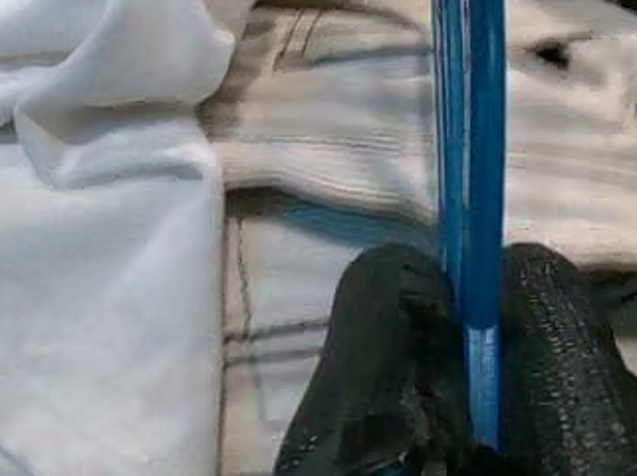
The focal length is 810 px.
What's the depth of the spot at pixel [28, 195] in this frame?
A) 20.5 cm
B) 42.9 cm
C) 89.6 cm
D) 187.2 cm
A) 20.5 cm

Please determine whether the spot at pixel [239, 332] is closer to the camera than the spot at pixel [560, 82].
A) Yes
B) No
A) Yes

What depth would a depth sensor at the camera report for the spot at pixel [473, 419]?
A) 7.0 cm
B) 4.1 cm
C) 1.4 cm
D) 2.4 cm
A) 7.0 cm

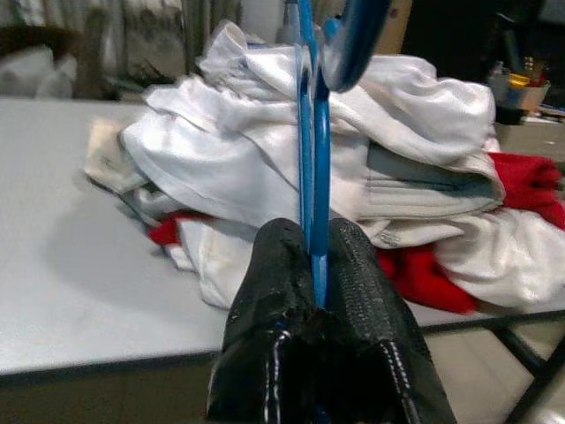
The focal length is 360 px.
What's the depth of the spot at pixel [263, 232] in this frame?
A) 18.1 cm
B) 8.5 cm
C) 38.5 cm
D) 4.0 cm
B) 8.5 cm

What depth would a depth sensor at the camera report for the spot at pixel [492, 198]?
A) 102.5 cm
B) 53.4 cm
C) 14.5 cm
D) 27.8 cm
D) 27.8 cm

